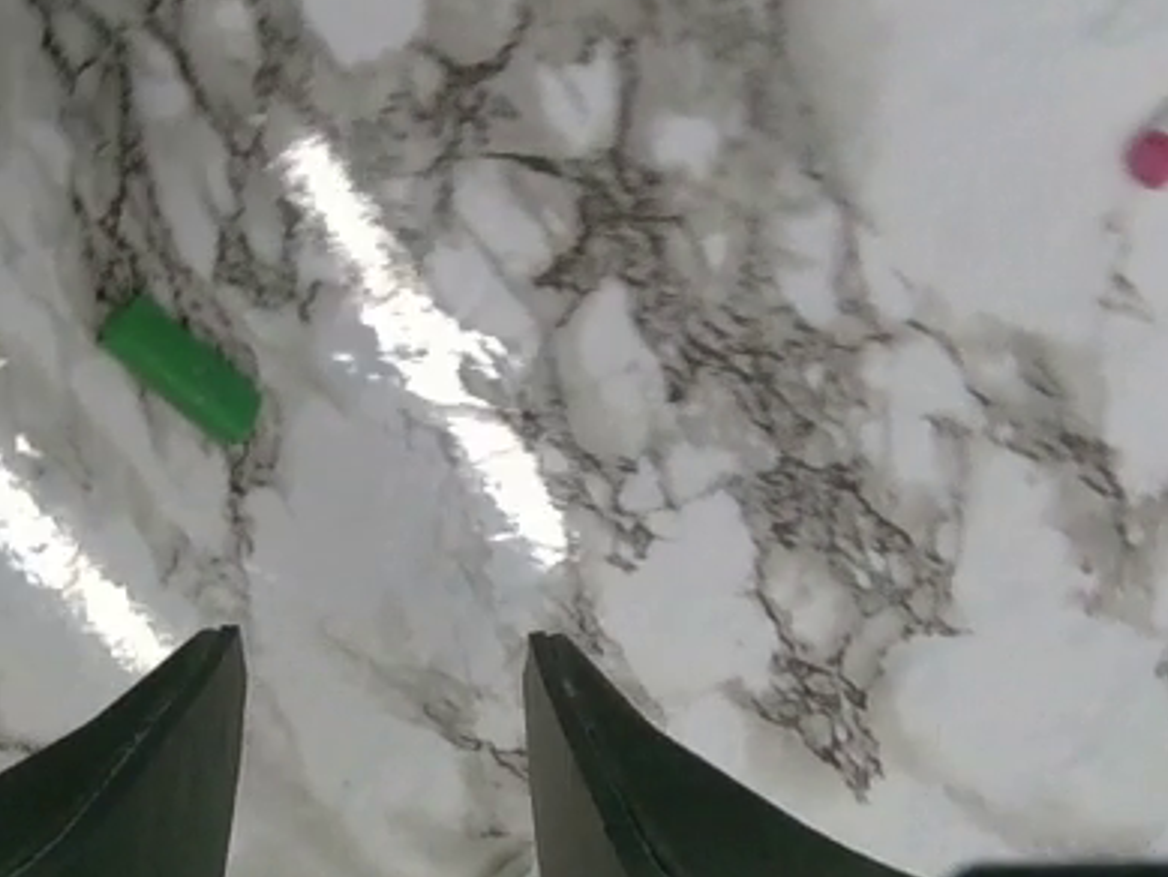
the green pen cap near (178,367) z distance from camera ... 20.8 centimeters
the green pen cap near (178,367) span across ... 1.3 centimeters
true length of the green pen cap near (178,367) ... 3.2 centimeters
